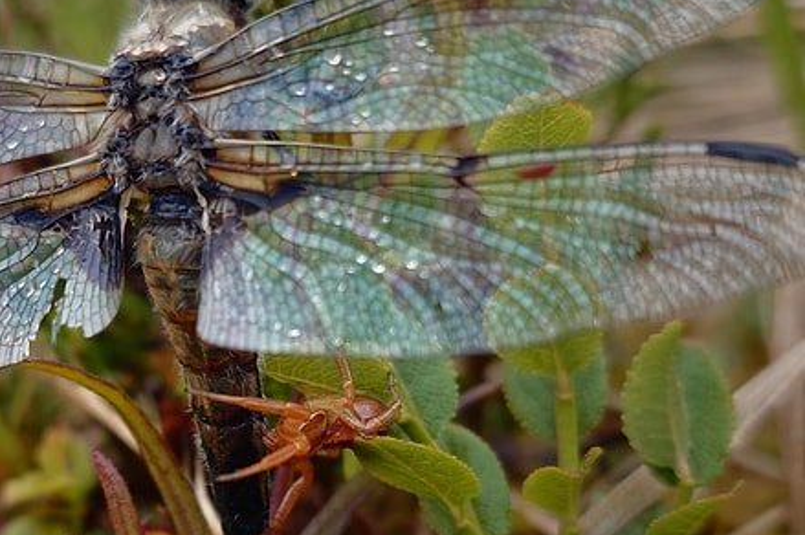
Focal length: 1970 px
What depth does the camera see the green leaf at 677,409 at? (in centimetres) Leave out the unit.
13.0
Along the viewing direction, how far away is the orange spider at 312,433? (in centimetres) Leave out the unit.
12.9
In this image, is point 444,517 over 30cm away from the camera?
Nope
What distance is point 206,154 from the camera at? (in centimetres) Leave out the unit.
13.1
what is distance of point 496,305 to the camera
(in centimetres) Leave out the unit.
11.7
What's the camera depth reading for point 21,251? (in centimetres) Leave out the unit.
13.5
